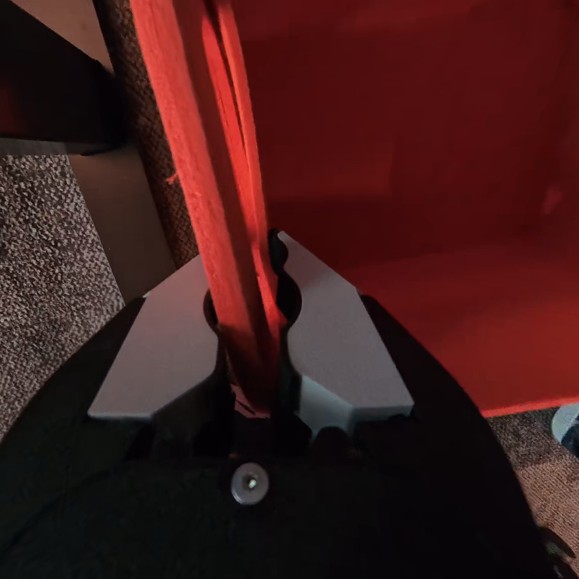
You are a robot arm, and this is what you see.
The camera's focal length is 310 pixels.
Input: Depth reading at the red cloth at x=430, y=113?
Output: 22 cm
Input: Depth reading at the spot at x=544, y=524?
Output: 79 cm
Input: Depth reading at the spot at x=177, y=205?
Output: 37 cm
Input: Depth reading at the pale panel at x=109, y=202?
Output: 33 cm
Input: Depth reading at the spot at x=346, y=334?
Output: 9 cm
